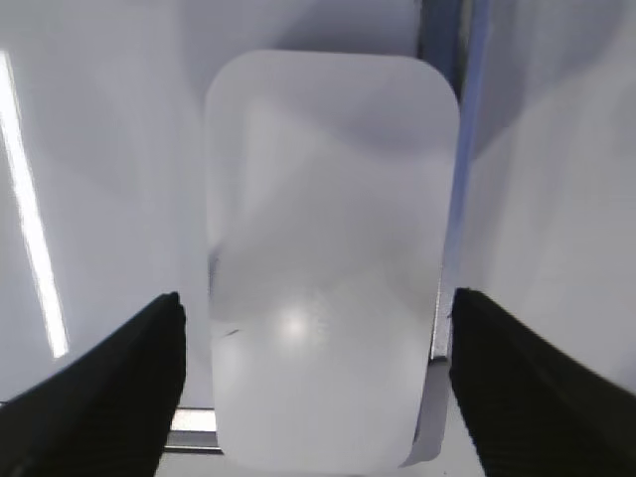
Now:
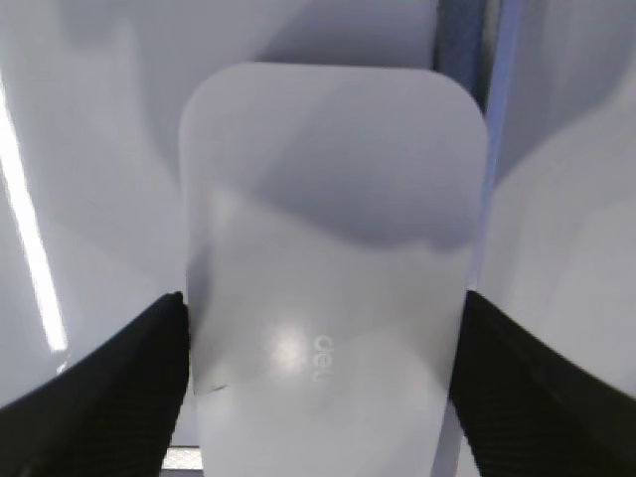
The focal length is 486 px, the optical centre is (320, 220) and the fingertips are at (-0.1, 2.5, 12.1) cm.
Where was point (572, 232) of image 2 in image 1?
[546, 208]
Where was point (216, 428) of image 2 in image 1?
[228, 375]
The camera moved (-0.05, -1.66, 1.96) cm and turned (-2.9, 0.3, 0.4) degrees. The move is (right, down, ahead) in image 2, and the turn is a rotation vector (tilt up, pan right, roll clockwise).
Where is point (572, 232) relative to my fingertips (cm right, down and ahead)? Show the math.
In image 1: (546, 208)
Lens distortion: small
Corrected for the turn = (546, 208) rotated by (2.9, -0.3, -0.4) degrees = (543, 182)
Disparity in y = 182 − 232 = -50 px
Pixels from centre = 182 − 220 = -38 px
Depth = (focal length × move down − pixels from centre × move ahead) / disparity = (486 × (-1.66) − (-38) × 1.96) / (-50) = (-806.76 − (-74.48)) / (-50) = -732.28 / (-50) = 14.6 cm
Right of the camera = (x − centre x) × depth / focal length = (572 − 320) × 14.6 / 486 = 7.6 cm
Down from the camera = (y − centre y) × depth / focal length = (232 − 220) × 14.6 / 486 = 0.4 cm
Offset = (right, down, depth) − fingertips = (7.6, 0.4, 14.6) − (-0.1, 2.5, 12.1) = (7.7, -2.1, 2.5) cm
Is that point where the fingertips would close? no
